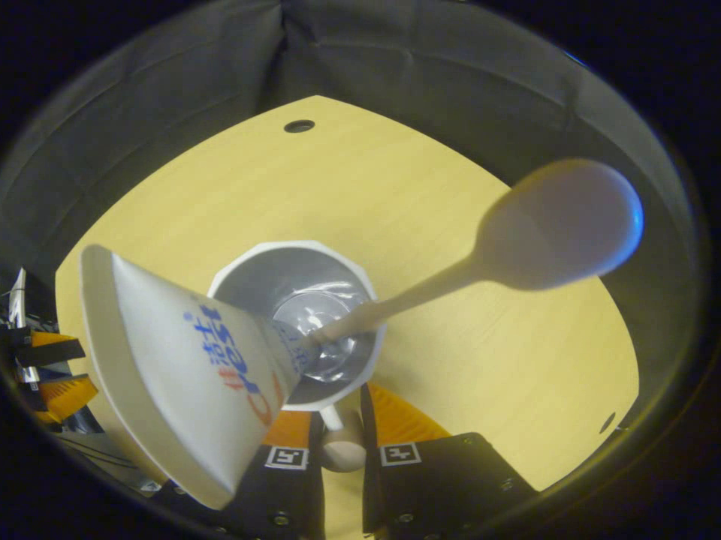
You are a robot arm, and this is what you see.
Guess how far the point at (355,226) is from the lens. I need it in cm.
It's 25.8 centimeters away.
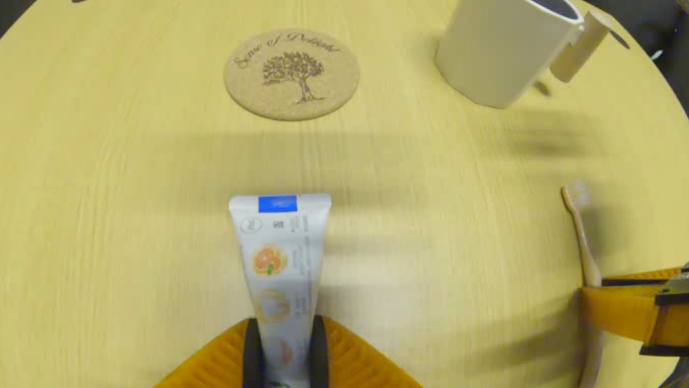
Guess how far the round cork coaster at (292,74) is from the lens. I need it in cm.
It's 20.1 centimeters away.
